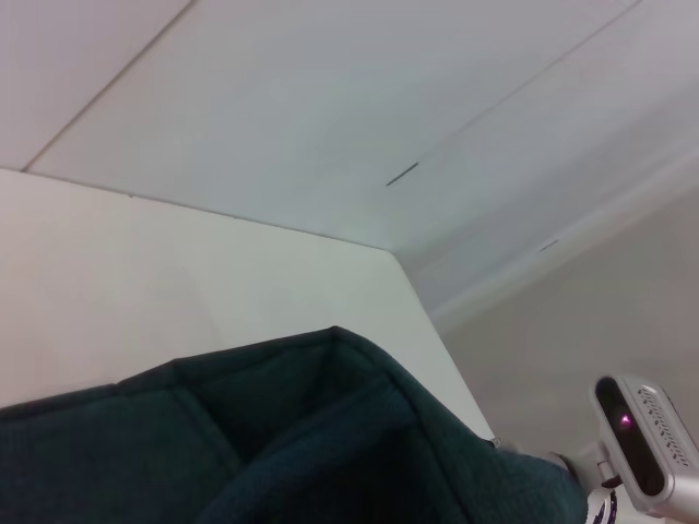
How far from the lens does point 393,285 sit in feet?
2.894

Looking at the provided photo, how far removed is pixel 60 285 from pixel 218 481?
6.25 inches

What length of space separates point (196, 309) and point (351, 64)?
22.1 cm

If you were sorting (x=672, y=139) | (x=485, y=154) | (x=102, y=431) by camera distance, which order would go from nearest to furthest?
(x=102, y=431) → (x=485, y=154) → (x=672, y=139)

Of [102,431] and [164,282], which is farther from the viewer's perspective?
[164,282]

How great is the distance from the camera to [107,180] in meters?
0.499

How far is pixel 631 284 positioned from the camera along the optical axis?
56.69 inches

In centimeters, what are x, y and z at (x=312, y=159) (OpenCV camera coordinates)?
(-2.7, -9.5, 60.0)

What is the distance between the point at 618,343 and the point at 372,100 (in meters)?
1.113

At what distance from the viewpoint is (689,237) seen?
1.395m

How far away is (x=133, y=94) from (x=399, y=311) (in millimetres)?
503

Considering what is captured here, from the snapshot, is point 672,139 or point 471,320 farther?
point 471,320

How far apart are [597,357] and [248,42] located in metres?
1.264

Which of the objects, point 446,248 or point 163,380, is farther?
point 446,248

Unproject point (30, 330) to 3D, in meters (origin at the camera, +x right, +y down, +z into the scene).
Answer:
(-0.180, 0.037, 0.387)

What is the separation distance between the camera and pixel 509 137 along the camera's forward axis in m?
0.737

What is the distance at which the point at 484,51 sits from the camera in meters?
0.553

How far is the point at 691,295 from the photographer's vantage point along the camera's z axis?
1400 mm

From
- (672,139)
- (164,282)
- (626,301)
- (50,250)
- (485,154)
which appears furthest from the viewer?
(626,301)

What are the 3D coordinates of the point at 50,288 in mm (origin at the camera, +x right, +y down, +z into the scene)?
(-180, 15, 415)

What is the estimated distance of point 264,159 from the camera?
1.856ft

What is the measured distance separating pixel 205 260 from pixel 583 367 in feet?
3.763

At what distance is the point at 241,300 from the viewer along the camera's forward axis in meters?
0.579
